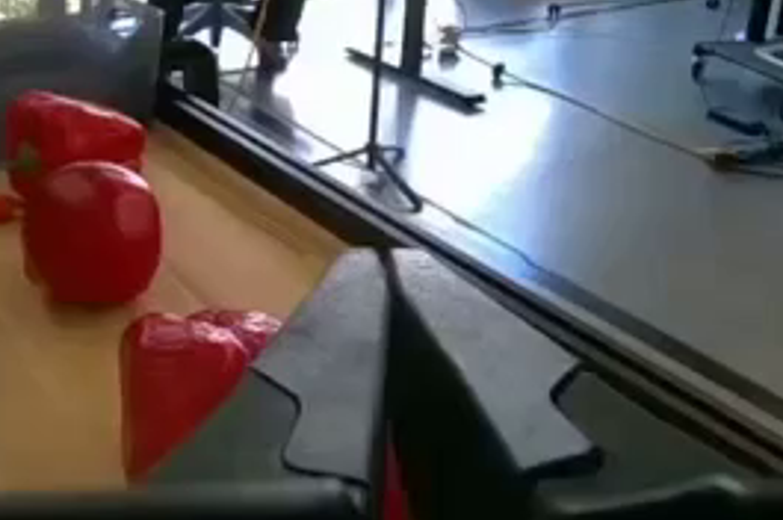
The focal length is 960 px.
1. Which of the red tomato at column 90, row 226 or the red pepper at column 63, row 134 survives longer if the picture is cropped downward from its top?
the red tomato
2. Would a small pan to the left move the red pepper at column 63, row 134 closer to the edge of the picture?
no
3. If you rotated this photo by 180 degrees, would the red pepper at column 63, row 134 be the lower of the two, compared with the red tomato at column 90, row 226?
yes
